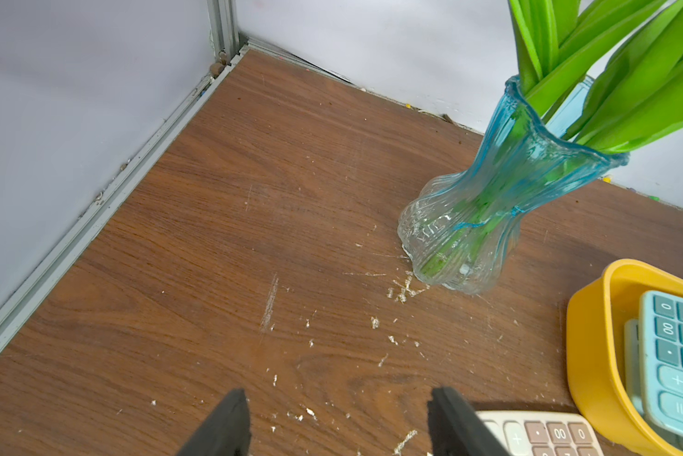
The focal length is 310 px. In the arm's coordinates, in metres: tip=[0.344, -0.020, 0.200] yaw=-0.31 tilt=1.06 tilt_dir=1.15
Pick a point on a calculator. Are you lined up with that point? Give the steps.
Calculator: pixel (553, 446)
Where the gripper would land if it went straight down: (292, 429)
Error right in the picture ≈ 0.218 m
Error up in the picture ≈ -0.013 m
Picture right, in the arm's axes = (cos(yaw), sin(yaw)) = (cos(-0.31), sin(-0.31)) = (0.952, -0.305)
Picture up, in the arm's axes = (-sin(yaw), cos(yaw)) = (0.305, 0.952)
Move = error right * picture right + error up * picture up = 0.218 * (0.952, -0.305) + (-0.013) * (0.305, 0.952) = (0.204, -0.079) m
Goal = tip + move = (0.344, -0.020) + (0.204, -0.079) = (0.548, -0.099) m
Distance to move = sqrt(0.204^2 + (-0.079)^2) = 0.219 m
Lined up (within 0.02 m)? 0.219 >= 0.02, so no
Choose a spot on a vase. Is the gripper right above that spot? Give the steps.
Vase: pixel (458, 226)
Where the gripper would land if it went straight down: (292, 429)
Error right in the picture ≈ 0.130 m
Error up in the picture ≈ 0.141 m
Picture right, in the arm's axes = (cos(yaw), sin(yaw)) = (cos(-0.31), sin(-0.31)) = (0.952, -0.305)
Picture up, in the arm's axes = (-sin(yaw), cos(yaw)) = (0.305, 0.952)
Move = error right * picture right + error up * picture up = 0.130 * (0.952, -0.305) + 0.141 * (0.305, 0.952) = (0.167, 0.095) m
Goal = tip + move = (0.344, -0.020) + (0.167, 0.095) = (0.511, 0.075) m
Distance to move = sqrt(0.167^2 + 0.095^2) = 0.192 m
Lined up (within 0.02 m)? 0.192 >= 0.02, so no
